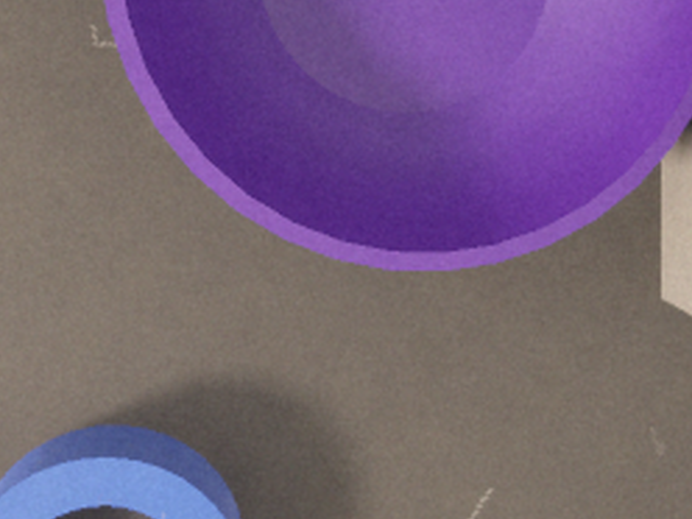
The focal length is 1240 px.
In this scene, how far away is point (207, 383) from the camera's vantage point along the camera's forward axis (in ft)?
0.763

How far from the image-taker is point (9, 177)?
0.223 meters

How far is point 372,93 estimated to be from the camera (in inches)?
8.78

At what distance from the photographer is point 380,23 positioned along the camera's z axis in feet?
0.726

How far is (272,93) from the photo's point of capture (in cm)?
21.6

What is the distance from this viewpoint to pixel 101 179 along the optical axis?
0.225 meters

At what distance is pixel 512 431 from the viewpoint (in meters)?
0.240
